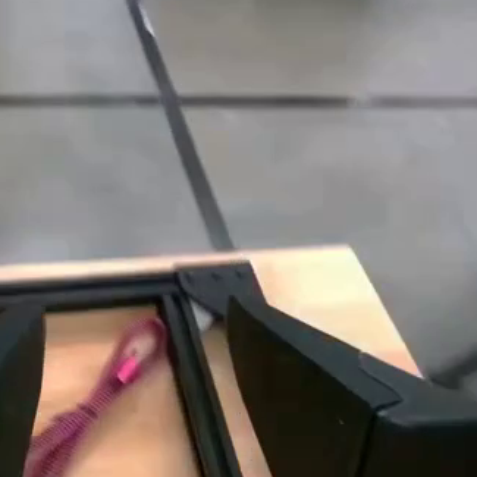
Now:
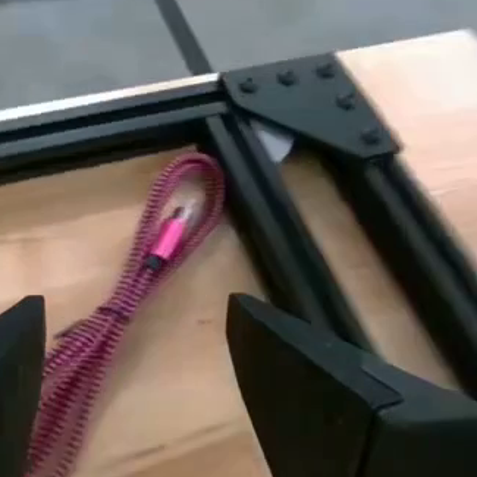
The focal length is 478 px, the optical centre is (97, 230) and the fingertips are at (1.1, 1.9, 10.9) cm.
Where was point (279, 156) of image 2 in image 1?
[203, 327]
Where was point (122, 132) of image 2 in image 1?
[110, 297]
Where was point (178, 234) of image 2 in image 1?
[133, 366]
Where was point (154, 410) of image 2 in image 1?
[106, 474]
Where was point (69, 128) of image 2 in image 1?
[78, 289]
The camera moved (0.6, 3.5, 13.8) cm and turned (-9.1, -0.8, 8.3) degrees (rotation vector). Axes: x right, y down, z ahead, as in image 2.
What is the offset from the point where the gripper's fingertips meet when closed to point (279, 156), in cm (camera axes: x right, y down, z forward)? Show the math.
Match in image 1: (203, 327)
Lens distortion: small
Corrected for the turn = (203, 327) rotated by (9.1, 0.8, -8.3) degrees = (215, 234)
Parallax in y = 234 − 156 = 78 px
Pixels from centre = 234 − 230 = 4 px
Depth = (focal length × move down − pixels from centre × move ahead) / parallax = (478 × 3.5 − 4 × 13.8) / 78 = (1673 − 55.2) / 78 = 1617.8 / 78 = 20.7 cm
Right of the camera = (x − centre x) × depth / focal length = (279 − 97) × 20.7 / 478 = 7.9 cm
Down from the camera = (y − centre y) × depth / focal length = (156 − 230) × 20.7 / 478 = -3.2 cm
Offset = (right, down, depth) − fingertips = (7.9, -3.2, 20.7) − (1.1, 1.9, 10.9) = (6.8, -5.1, 9.8) cm
Between the fingers? no
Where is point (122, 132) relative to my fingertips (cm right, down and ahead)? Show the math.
Match in image 1: (110, 297)
Lens distortion: small
Corrected for the turn = (110, 297) rotated by (9.1, 0.8, -8.3) degrees = (121, 218)
Parallax in y = 218 − 132 = 86 px
Pixels from centre = 218 − 230 = -12 px
Depth = (focal length × move down − pixels from centre × move ahead) / parallax = (478 × 3.5 − (-12) × 13.8) / 86 = (1673 − (-165.6)) / 86 = 1838.6 / 86 = 21.4 cm
Right of the camera = (x − centre x) × depth / focal length = (122 − 97) × 21.4 / 478 = 1.1 cm
Down from the camera = (y − centre y) × depth / focal length = (132 − 230) × 21.4 / 478 = -4.4 cm
Offset = (right, down, depth) − fingertips = (1.1, -4.4, 21.4) − (1.1, 1.9, 10.9) = (0.0, -6.3, 10.5) cm
Between the fingers? no
